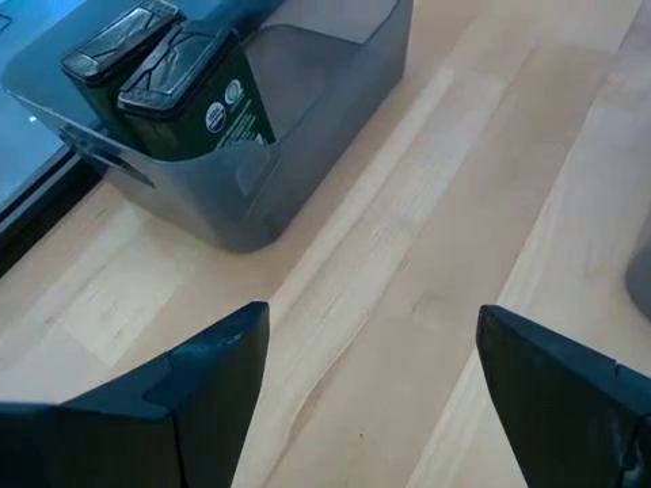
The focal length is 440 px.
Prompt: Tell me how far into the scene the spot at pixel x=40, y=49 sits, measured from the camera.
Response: 212 mm.

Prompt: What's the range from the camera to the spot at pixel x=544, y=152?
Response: 239 mm.

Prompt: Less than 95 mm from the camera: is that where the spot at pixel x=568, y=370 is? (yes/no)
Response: Yes.

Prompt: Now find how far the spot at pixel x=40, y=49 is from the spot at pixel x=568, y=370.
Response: 254 mm.

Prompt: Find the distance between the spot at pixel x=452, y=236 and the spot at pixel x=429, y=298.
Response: 36 mm.

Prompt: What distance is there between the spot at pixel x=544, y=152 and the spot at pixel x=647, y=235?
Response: 66 mm.

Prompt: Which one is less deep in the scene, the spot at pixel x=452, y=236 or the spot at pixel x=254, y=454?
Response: The spot at pixel x=254, y=454.

